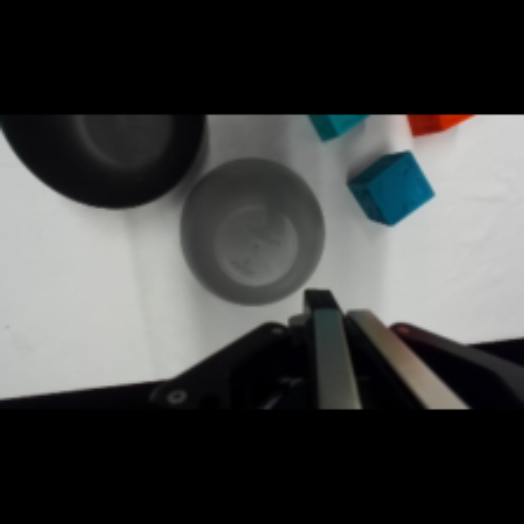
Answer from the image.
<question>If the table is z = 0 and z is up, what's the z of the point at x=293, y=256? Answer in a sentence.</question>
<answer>Its height is 57 millimetres.</answer>
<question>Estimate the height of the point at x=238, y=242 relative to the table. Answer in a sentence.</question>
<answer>Its height is 61 millimetres.</answer>
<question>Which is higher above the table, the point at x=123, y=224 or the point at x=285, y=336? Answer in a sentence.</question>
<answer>It's the point at x=285, y=336.</answer>
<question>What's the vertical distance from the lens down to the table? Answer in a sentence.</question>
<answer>The camera is at 344 millimetres.</answer>
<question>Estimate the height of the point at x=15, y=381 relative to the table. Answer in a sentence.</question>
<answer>It's 0 millimetres up.</answer>
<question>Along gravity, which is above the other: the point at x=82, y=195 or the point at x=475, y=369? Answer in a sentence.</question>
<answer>The point at x=475, y=369 is higher.</answer>
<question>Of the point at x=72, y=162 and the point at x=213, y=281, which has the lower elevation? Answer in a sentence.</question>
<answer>The point at x=72, y=162 is lower.</answer>
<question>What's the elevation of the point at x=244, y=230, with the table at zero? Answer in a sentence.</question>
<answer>Its height is 60 millimetres.</answer>
